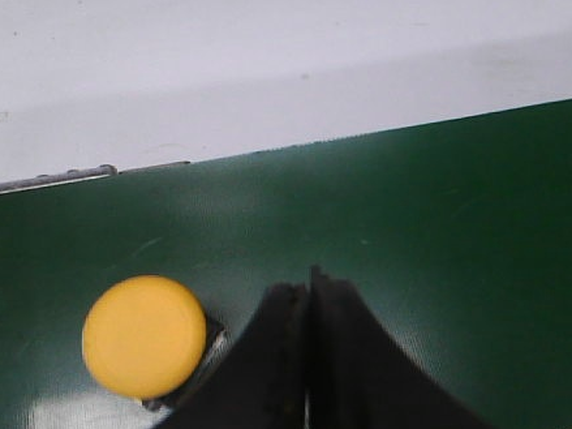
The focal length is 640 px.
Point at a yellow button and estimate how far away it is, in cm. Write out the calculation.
Position in the image: (143, 333)
Opposite edges: (82, 337), (205, 337)
Size in the image = 205 - 82 = 123 px
Physical size: about 4.3 cm
Depth = focal length * physical size / size in the image = 640 * 4.3 / 123 = 22.4 cm
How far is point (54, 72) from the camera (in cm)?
38.5
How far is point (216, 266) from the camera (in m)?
0.283
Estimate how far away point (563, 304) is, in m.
0.285
